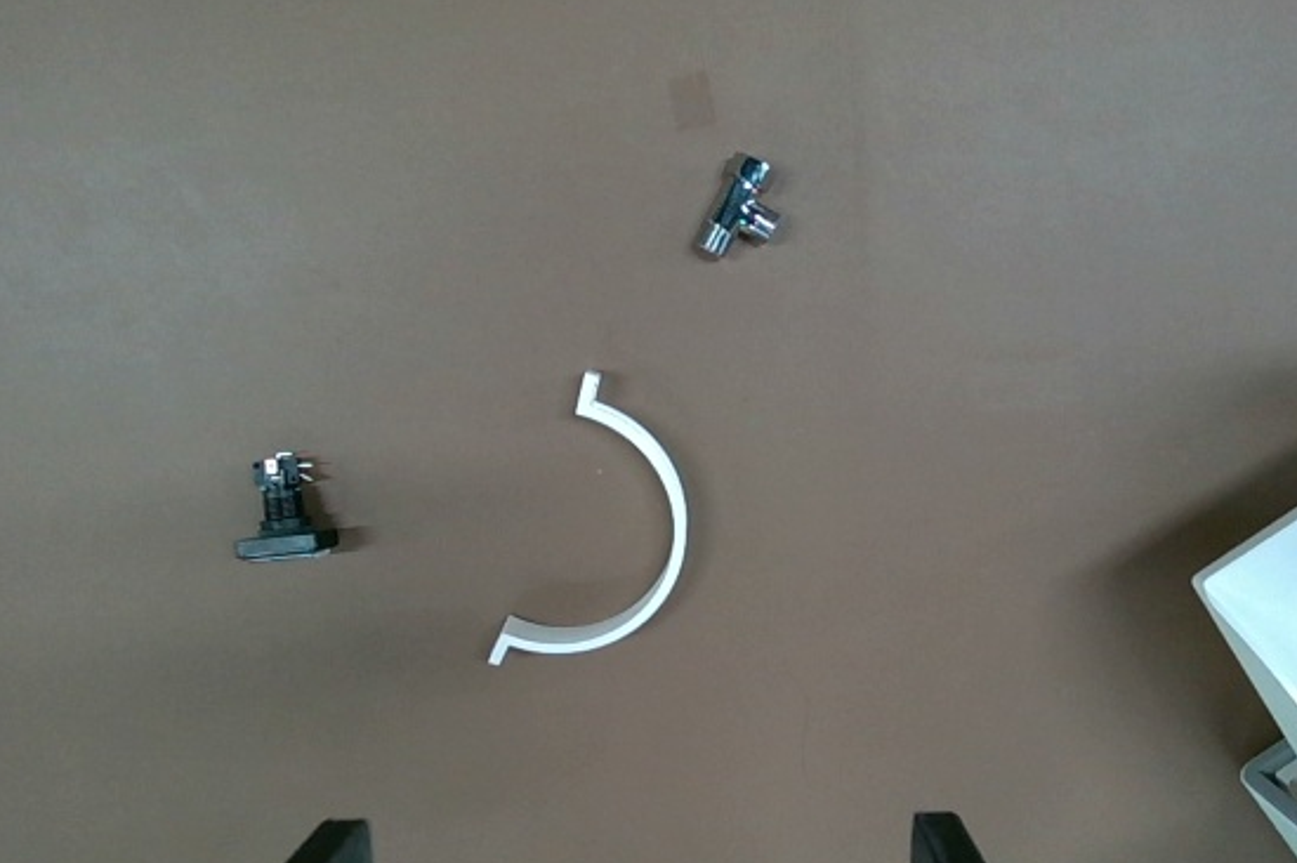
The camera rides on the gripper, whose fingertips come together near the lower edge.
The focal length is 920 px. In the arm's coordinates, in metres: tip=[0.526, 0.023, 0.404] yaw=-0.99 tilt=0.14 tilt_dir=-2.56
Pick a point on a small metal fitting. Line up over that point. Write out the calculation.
Small metal fitting: pixel (736, 211)
Going straight down, the gripper lands at: (687, 441)
Offset right in the picture ≈ 0.032 m
Offset up in the picture ≈ 0.136 m
Picture right, in the arm's axes = (cos(yaw), sin(yaw)) = (cos(-0.99), sin(-0.99)) = (0.549, -0.836)
Picture up, in the arm's axes = (-sin(yaw), cos(yaw)) = (0.836, 0.549)
Move = offset right × picture right + offset up × picture up = 0.032 × (0.549, -0.836) + 0.136 × (0.836, 0.549) = (0.131, 0.048) m
Target = tip + move = (0.526, 0.023) + (0.131, 0.048) = (0.657, 0.071) m
Distance to move = √(0.131² + 0.048²) = 0.140 m
Lined up before moving (within 0.02 m)? 0.140 ≥ 0.02, so no
